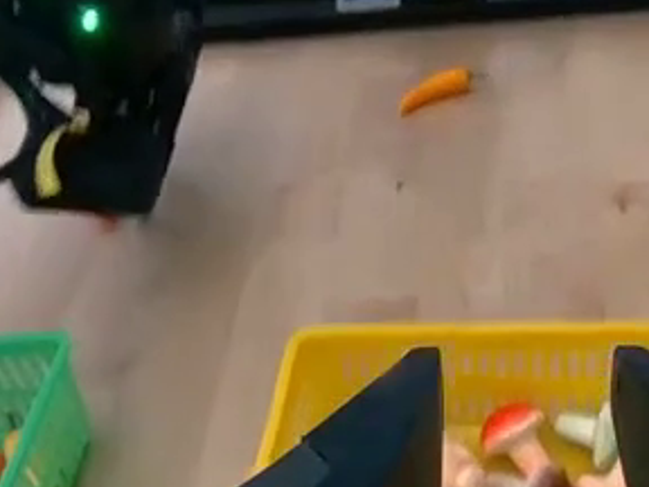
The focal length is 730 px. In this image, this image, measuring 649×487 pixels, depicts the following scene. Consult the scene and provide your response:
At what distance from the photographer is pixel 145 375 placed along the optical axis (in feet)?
1.23

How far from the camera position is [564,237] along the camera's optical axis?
38.0 centimetres

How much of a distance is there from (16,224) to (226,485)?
247 millimetres

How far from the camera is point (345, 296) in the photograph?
38.3 cm

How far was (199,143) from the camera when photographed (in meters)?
0.51

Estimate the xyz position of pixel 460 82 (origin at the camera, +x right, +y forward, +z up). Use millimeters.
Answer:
(93, 493, 110)

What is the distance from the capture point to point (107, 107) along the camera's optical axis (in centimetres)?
38.2

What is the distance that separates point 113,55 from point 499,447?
25.3 centimetres

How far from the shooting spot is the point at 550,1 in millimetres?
544

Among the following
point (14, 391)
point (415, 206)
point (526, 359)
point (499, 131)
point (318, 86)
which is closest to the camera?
point (526, 359)

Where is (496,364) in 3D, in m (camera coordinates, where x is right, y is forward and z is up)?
(0.069, 0.283, -0.048)

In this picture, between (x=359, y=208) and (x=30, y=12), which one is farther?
(x=359, y=208)

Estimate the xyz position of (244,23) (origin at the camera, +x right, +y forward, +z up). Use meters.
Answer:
(-0.059, 0.600, 0.172)

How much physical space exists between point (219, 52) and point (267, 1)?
2.66 inches

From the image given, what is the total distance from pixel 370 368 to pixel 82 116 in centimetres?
18.6

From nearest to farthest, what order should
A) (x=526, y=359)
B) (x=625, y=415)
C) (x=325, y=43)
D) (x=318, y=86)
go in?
(x=625, y=415), (x=526, y=359), (x=318, y=86), (x=325, y=43)

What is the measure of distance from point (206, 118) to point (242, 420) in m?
0.26

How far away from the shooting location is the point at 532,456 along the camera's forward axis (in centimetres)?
27.3

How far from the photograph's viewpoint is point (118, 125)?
1.223ft

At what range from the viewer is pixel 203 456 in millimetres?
332

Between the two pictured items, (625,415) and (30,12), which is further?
(30,12)

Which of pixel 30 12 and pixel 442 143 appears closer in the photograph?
pixel 30 12

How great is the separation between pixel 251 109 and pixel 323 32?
105 mm
